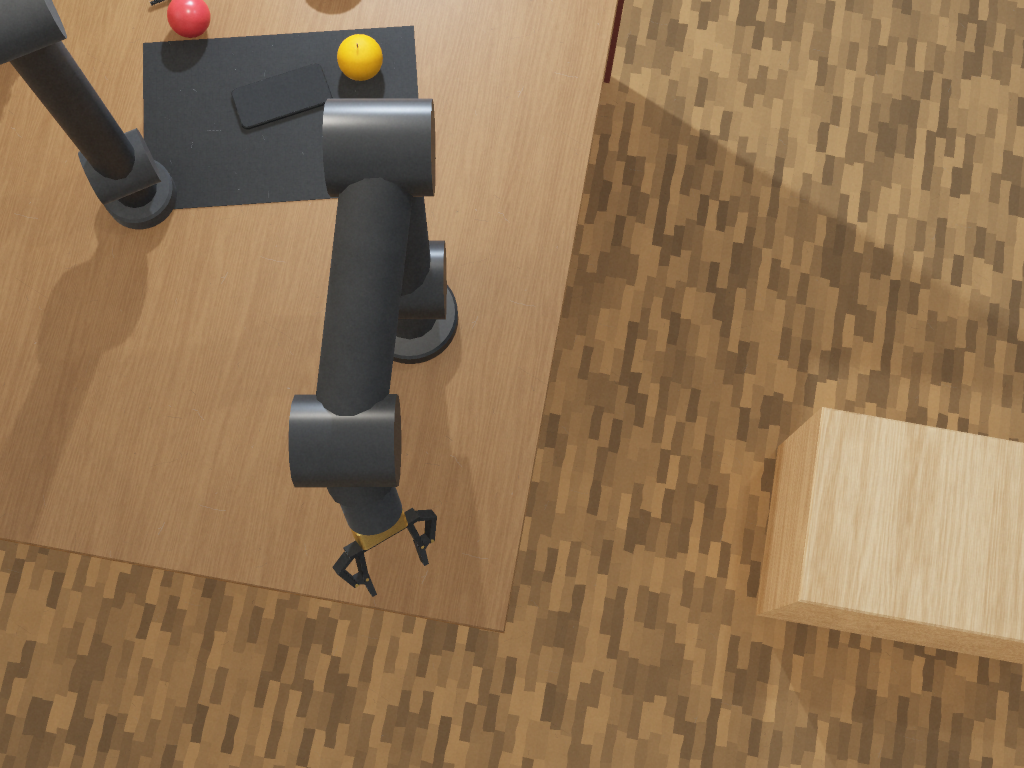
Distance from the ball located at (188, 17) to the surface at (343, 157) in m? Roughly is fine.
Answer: about 0.7 m
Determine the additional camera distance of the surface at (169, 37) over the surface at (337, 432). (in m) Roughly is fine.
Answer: about 0.6 m
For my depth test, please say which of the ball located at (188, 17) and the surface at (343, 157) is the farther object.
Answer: the ball located at (188, 17)
